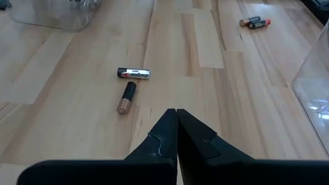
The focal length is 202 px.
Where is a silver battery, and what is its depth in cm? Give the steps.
Position in the image: (133, 72)
Edges: (117, 72), (149, 74)
Size in pixels = √((149 − 117)² + (74 − 72)²) = 32 px
Actual size ≈ 4.8 cm
Distance = focal length × actual size ÷ size in pixels = 202 × 4.8 ÷ 32 = 30.3 cm
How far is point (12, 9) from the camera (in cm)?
39.6
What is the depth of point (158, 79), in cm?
30.8
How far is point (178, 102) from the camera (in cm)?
27.9
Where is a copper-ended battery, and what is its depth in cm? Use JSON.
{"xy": [126, 97], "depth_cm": 26.8}
